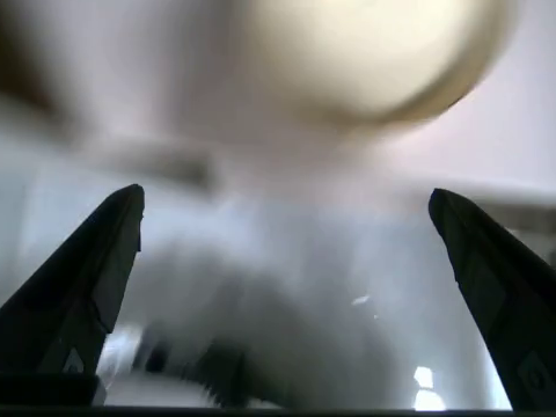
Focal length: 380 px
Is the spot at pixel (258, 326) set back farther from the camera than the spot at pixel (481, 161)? Yep.
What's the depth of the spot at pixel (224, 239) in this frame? About 64.6cm.
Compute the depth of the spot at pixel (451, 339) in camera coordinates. About 57.8cm.
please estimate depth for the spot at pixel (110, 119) About 25.3cm.
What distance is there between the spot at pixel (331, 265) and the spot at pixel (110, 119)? About 43.9cm.
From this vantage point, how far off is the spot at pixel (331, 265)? About 61.4cm.
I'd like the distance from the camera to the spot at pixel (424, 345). About 58.3cm.
